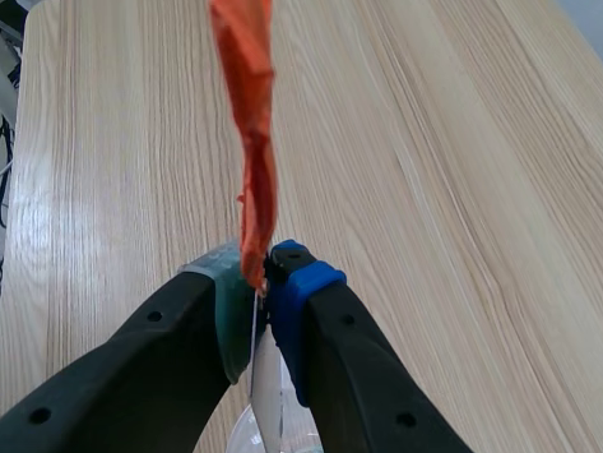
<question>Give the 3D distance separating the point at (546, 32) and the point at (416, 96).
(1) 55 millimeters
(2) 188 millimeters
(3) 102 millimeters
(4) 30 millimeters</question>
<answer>(2)</answer>
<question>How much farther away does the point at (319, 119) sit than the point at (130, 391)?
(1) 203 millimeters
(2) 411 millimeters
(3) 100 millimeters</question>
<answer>(2)</answer>
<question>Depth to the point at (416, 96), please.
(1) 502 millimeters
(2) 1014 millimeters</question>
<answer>(1)</answer>
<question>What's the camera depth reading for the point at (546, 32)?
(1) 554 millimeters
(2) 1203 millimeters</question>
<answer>(1)</answer>
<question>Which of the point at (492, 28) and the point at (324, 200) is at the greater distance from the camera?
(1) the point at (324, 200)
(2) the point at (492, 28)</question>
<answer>(2)</answer>
